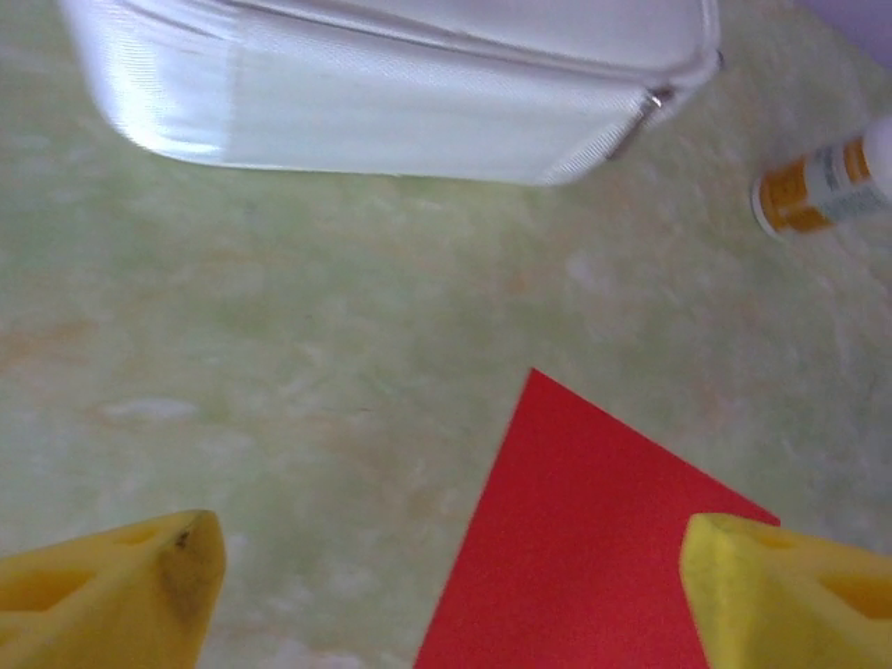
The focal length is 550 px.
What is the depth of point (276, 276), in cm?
23.5
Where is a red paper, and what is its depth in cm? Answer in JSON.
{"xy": [565, 581], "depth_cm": 26.6}
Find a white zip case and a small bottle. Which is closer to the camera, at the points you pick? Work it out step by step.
White zip case: at (521, 91), depth ≈ 20.5 cm
Small bottle: at (838, 184), depth ≈ 32.7 cm
Compare the depths: 20.5 < 32.7
Answer: white zip case
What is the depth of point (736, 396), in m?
0.336
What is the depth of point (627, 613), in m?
0.277
